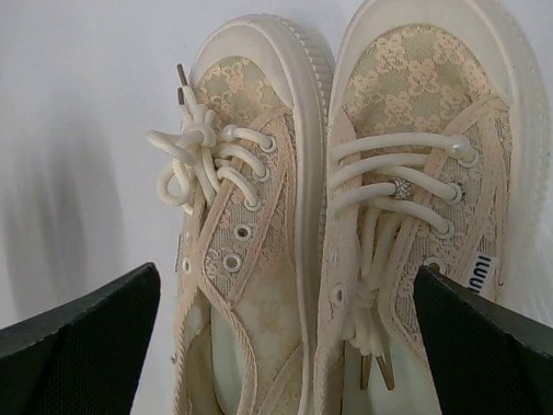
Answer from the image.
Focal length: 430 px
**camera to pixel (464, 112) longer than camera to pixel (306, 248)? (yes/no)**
no

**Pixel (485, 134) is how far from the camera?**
16.6cm

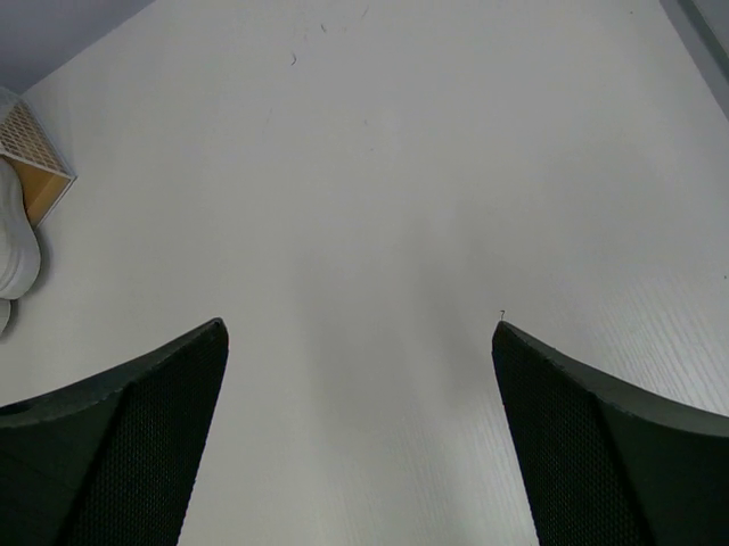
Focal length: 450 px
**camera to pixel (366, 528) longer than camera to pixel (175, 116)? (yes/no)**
no

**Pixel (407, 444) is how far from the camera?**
33.0cm

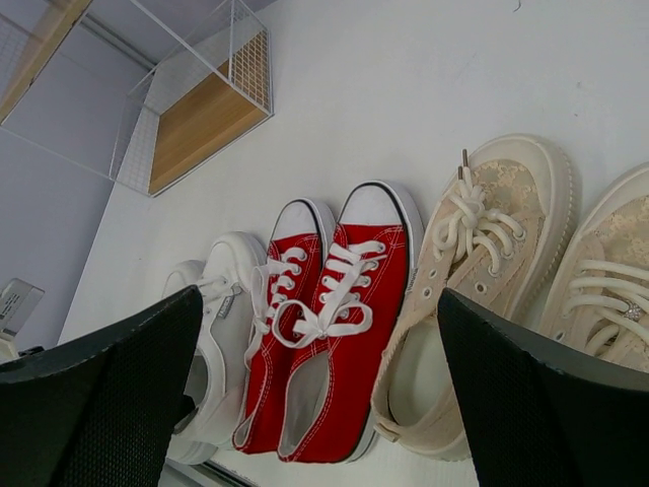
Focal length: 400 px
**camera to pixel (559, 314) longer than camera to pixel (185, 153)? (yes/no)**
no

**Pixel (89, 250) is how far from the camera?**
84.4cm

